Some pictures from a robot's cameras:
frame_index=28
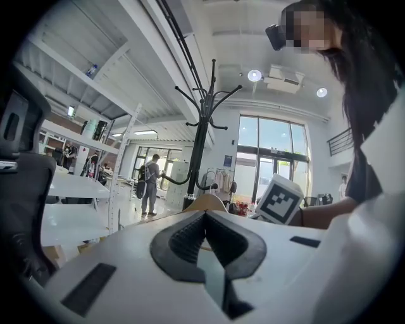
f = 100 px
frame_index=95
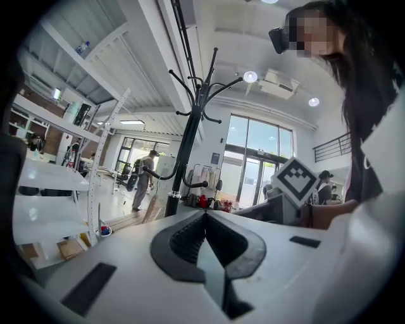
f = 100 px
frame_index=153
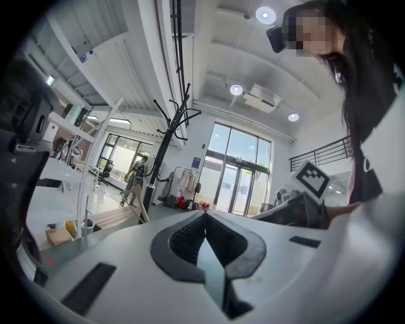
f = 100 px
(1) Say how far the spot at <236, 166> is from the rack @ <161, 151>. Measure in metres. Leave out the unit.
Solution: 4.32
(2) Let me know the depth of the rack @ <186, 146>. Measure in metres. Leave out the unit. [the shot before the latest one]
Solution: 0.38
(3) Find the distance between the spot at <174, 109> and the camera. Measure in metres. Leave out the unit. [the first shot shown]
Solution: 2.31
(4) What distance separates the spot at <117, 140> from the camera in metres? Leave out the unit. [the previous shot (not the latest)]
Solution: 4.08
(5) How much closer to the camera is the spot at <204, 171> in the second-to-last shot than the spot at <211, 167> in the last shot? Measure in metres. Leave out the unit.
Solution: 0.79
